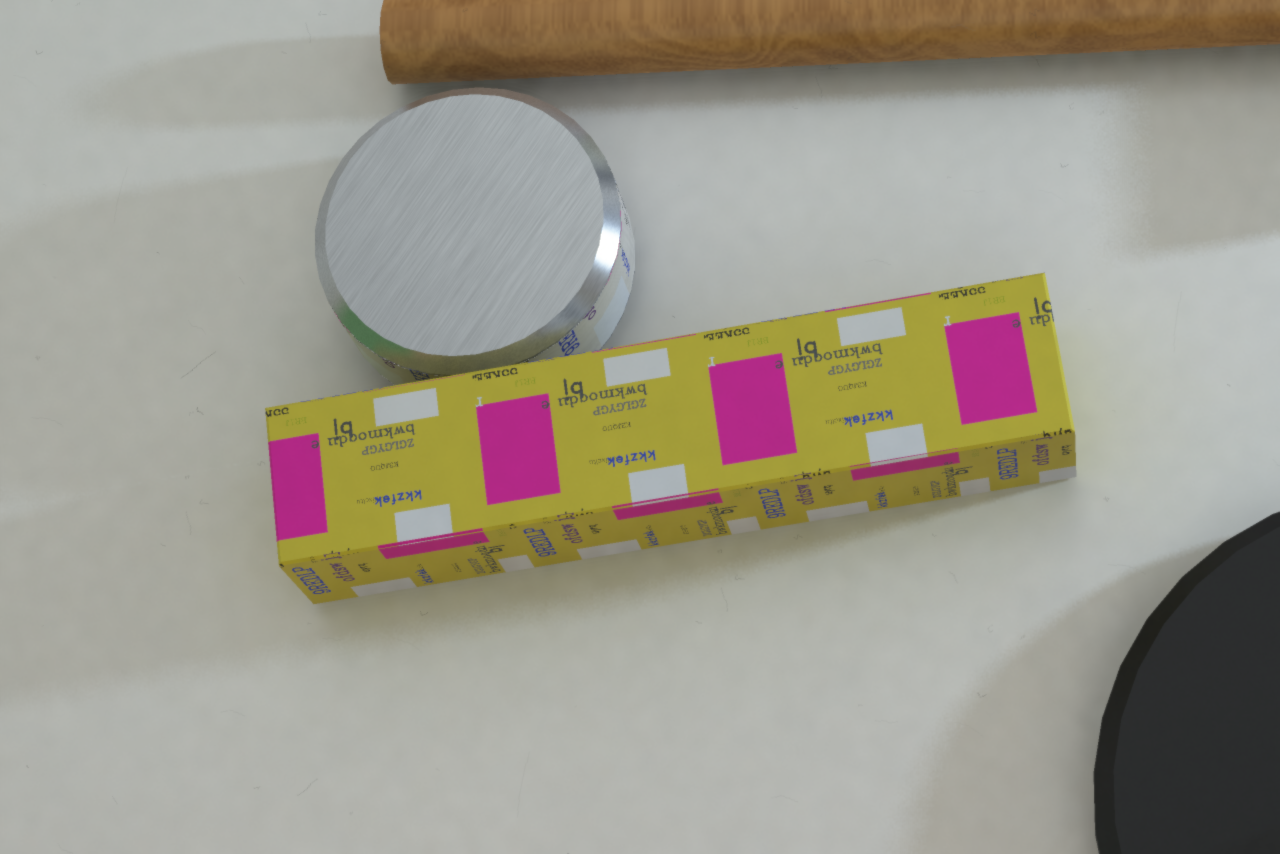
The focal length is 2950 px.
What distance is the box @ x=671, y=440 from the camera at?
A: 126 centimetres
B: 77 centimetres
B: 77 centimetres
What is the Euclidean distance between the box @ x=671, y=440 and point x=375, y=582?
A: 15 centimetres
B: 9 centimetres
B: 9 centimetres
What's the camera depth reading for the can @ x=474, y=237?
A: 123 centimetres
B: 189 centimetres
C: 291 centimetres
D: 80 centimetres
D: 80 centimetres
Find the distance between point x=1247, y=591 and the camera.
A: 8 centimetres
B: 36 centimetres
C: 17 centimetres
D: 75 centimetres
D: 75 centimetres
